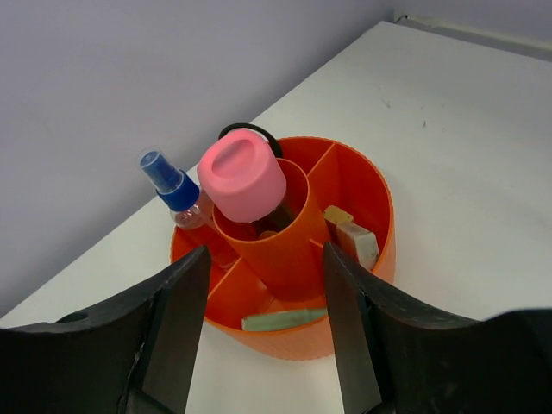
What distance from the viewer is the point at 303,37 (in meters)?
0.449

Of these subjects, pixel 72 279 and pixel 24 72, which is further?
pixel 72 279

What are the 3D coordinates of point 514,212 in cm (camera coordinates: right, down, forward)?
(18.4, 0.2, 26.2)

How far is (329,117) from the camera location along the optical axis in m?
0.395

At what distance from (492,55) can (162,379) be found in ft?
1.440

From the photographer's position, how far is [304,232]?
0.192 metres

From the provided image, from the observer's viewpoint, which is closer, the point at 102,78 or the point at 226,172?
the point at 226,172

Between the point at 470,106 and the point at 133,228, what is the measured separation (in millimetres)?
387

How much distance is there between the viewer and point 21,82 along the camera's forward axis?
305 millimetres

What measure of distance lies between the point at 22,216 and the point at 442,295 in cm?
41.7

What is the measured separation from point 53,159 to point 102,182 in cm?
5.6

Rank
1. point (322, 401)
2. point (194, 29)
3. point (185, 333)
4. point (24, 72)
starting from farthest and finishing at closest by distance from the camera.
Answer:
point (194, 29), point (24, 72), point (322, 401), point (185, 333)

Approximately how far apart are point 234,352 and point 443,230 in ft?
0.637

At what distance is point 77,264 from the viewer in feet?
1.290

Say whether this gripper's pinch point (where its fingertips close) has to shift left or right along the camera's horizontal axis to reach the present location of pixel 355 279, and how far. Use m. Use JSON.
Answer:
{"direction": "right", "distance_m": 0.028}

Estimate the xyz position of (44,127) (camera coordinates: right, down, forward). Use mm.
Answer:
(-231, -81, 333)

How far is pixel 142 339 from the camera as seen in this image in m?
0.076

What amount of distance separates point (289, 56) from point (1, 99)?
0.321 metres

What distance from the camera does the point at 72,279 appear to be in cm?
38.0

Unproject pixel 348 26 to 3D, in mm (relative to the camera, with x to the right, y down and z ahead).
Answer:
(101, -260, 480)

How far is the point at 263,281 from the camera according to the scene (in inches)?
8.89

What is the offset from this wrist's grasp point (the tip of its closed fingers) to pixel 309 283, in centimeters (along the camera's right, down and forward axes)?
(2.5, 2.8, 7.0)

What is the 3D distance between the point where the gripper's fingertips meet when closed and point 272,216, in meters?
0.042

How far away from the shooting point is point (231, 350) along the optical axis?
0.896 feet

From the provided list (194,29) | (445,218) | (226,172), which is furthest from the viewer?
(194,29)

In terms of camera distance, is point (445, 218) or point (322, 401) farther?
point (445, 218)

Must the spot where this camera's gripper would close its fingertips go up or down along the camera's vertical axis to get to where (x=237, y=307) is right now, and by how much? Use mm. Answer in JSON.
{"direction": "down", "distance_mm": 47}
